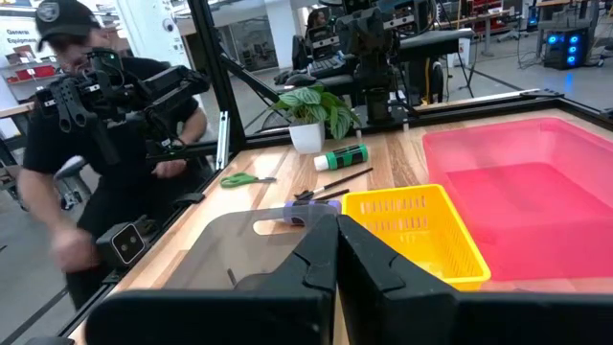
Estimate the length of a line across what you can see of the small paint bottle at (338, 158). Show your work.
Real span ≈ 10.1 cm
Edges: (315, 164), (367, 151)
Span in pixels = √((367 − 315)² + (164 − 151)²) = 54 px
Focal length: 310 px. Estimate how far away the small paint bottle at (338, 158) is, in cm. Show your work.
Depth = focal length × real span / span in pixels = 310 × 10.1 / 54 = 58.0 cm
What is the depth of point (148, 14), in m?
3.03
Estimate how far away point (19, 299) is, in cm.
179.8
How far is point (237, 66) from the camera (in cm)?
72.6
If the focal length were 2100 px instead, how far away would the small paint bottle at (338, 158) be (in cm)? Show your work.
Depth = focal length × real span / span in pixels = 2100 × 10.1 / 54 = 392.8 cm
